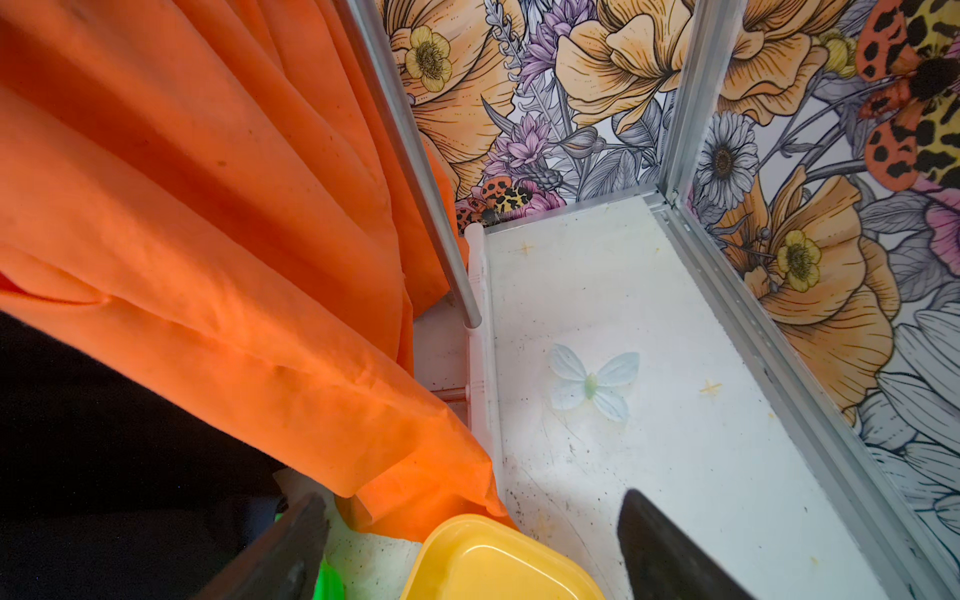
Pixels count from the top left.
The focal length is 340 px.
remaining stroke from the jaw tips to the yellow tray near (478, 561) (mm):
128
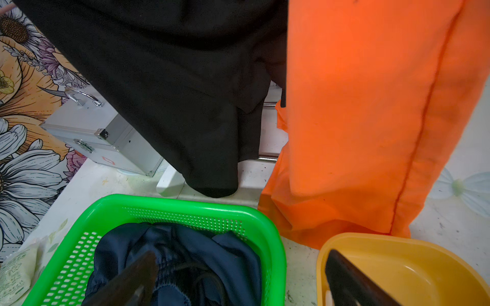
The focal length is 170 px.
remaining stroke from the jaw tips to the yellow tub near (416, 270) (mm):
85
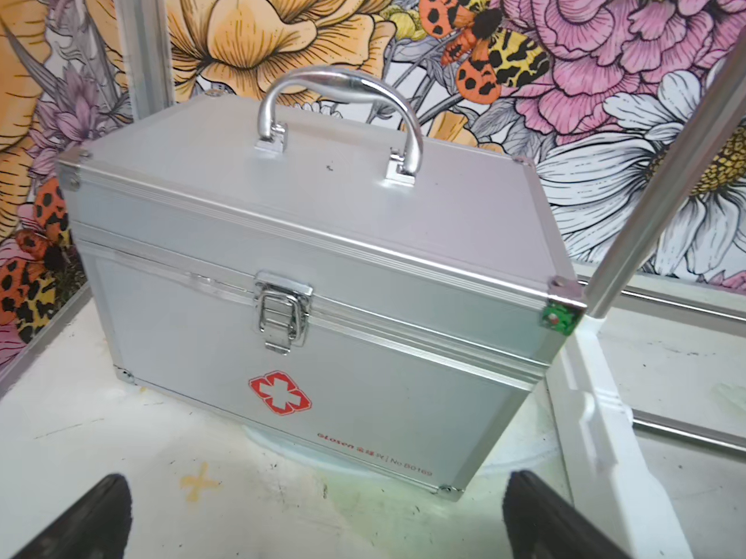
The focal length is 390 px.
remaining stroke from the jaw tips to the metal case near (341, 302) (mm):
91
